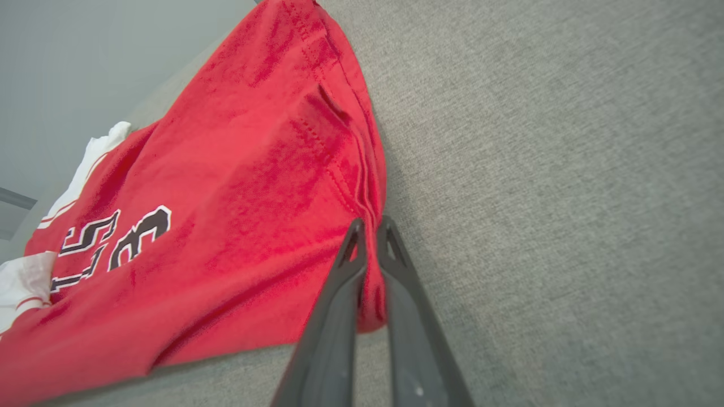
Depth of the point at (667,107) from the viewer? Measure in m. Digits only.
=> 0.097
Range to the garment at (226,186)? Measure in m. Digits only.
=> 0.151
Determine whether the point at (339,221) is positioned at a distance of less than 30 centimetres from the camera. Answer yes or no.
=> yes
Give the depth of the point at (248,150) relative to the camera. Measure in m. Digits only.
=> 0.166
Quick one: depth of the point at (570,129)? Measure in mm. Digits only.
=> 109
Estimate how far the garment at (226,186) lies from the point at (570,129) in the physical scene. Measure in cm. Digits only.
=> 16.3
